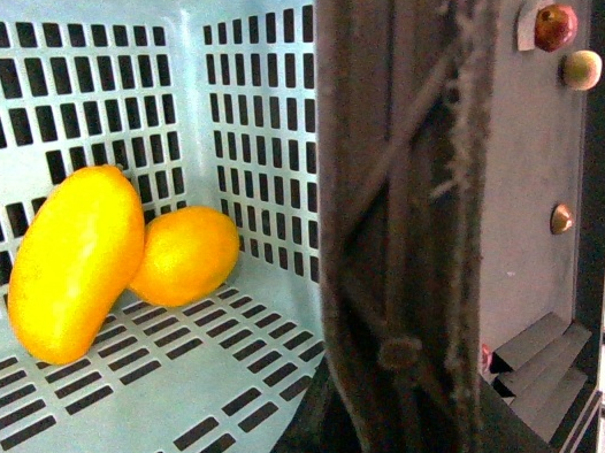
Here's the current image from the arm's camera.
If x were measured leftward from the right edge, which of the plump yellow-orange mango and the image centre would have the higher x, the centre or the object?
the object

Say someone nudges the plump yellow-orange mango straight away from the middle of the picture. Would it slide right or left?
left

